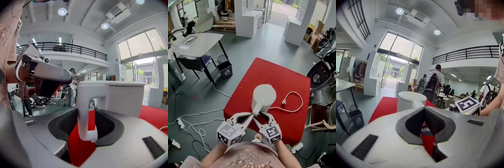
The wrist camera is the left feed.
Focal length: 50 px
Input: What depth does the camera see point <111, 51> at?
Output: 3.02 metres
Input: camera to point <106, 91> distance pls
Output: 0.08 metres
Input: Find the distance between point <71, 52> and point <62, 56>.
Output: 0.80 metres
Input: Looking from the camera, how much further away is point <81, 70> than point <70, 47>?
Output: 2.19 metres
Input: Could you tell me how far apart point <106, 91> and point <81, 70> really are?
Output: 4.95 metres
